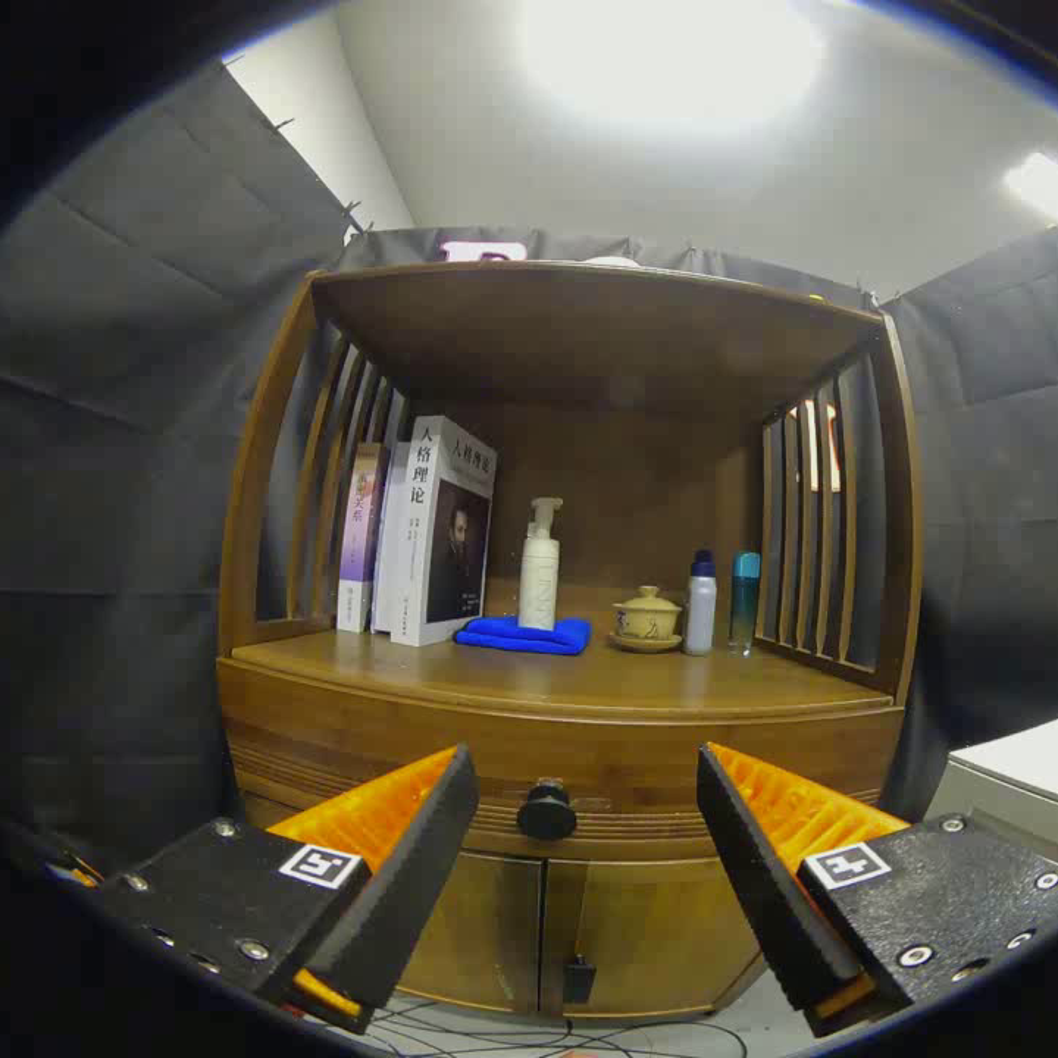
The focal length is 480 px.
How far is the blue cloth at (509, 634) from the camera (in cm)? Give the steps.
Physical size ≈ 14.3 cm
Edge pixels: (456, 633), (590, 636)
Apparent size = √((590 - 456)² + (636 - 633)²) = 134 px
Distance = focal length × physical size / apparent size = 480 × 14.3 / 134 = 51.2 cm
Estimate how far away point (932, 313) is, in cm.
104.9
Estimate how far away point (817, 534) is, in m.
0.523
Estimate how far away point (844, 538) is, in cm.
42.3
